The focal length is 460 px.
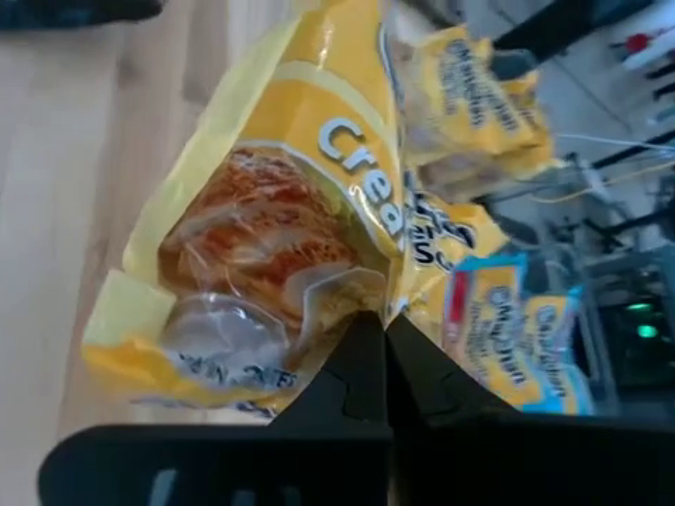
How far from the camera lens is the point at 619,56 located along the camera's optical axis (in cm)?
456.6

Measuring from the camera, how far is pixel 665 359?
7.814ft

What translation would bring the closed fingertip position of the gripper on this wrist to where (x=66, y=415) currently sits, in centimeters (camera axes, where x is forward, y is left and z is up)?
(10.9, 14.3, -6.1)

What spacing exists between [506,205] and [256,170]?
2.679 metres

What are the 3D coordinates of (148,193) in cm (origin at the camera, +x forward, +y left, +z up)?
(28.5, 12.0, 3.8)

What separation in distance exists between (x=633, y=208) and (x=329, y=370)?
3.808 m

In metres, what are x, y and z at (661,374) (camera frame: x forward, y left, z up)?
(2.372, -1.714, -0.644)

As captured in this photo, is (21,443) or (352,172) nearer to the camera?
(352,172)

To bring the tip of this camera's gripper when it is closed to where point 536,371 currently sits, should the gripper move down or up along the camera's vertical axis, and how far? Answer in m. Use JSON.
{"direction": "down", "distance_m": 0.078}

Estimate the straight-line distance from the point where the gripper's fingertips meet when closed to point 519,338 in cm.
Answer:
31.1

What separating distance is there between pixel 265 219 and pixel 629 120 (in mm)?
4971

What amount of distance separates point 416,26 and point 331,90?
0.580m

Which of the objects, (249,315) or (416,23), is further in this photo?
(416,23)

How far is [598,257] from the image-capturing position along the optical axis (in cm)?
310.2

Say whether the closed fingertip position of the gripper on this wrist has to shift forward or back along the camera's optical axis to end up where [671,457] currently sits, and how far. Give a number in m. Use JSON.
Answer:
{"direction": "back", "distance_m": 0.075}

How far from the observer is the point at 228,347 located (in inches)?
3.97

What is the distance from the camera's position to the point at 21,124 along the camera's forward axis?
0.808 ft

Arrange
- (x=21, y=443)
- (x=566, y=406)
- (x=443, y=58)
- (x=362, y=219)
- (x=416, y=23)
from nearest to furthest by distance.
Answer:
(x=362, y=219)
(x=21, y=443)
(x=566, y=406)
(x=443, y=58)
(x=416, y=23)

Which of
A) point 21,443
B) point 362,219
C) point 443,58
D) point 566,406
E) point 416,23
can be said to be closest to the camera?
point 362,219

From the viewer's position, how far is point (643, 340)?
2478 millimetres

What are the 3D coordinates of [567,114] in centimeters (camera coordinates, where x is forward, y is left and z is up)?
(345.3, -175.9, 106.1)

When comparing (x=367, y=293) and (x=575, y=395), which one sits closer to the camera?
(x=367, y=293)

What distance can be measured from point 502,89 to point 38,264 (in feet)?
1.443

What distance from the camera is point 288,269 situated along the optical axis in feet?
0.332

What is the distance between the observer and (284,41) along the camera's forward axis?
0.352 feet

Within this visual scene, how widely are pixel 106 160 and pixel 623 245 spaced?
3.647 m

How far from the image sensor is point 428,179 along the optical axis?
48.5 cm
